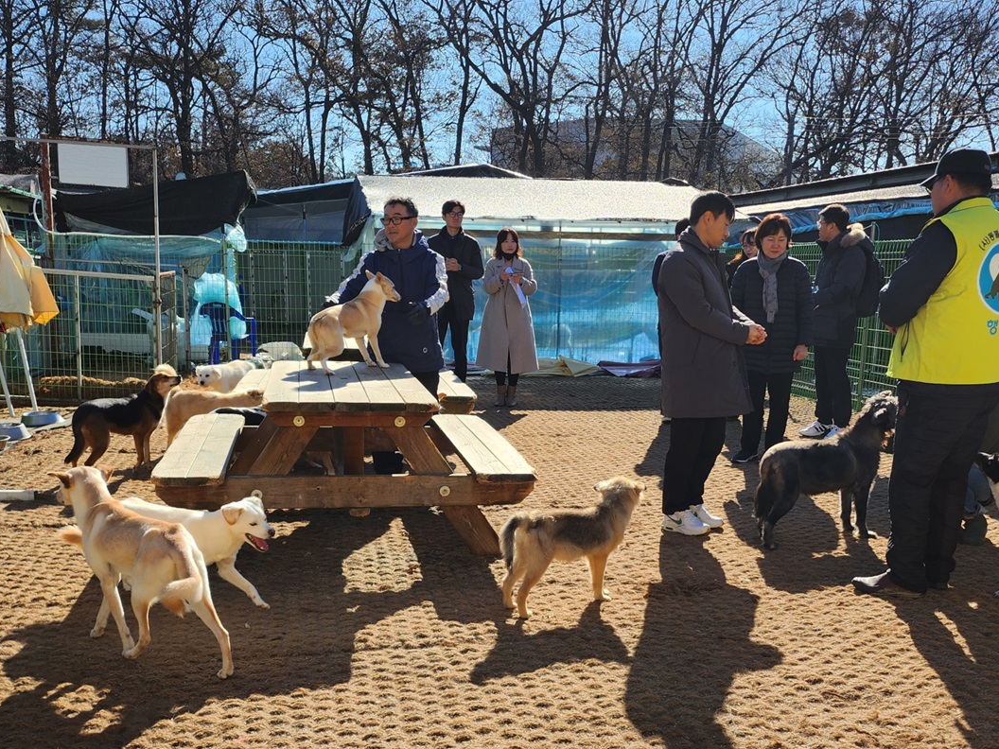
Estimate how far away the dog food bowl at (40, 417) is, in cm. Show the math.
Opposite edges: (21, 421), (60, 414)
True span ≈ 37.4 cm
Apparent span = sqrt((60 - 21)^2 + (421 - 414)^2) = 40 px
Focal length ≈ 860 px
Distance from the camera = focal length * true span / apparent span = 860 * 37.4 / 40 = 804.1 cm
